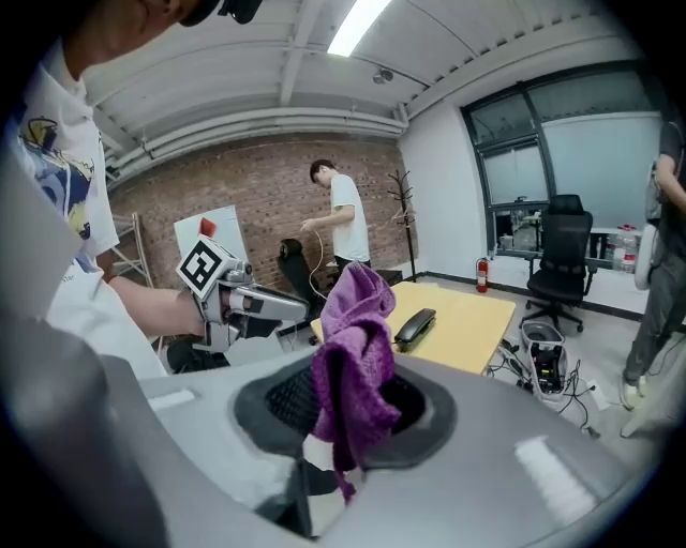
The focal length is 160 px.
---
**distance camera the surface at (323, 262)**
Approximately 2.07 meters.

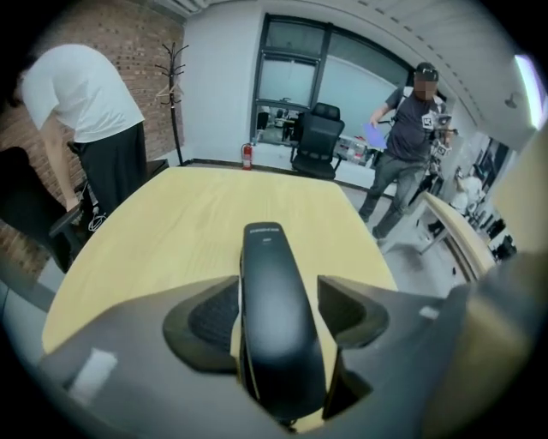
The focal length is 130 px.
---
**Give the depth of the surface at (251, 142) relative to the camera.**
Roughly 1.78 meters.

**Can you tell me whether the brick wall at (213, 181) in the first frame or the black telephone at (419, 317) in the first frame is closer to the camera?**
The black telephone is the nearer one.

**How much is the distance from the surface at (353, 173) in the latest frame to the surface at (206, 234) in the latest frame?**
approx 2.44 meters

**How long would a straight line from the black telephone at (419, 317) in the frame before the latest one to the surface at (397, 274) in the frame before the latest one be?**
It comes to 1.41 meters.

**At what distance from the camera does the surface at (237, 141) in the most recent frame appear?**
It's roughly 1.82 meters from the lens.

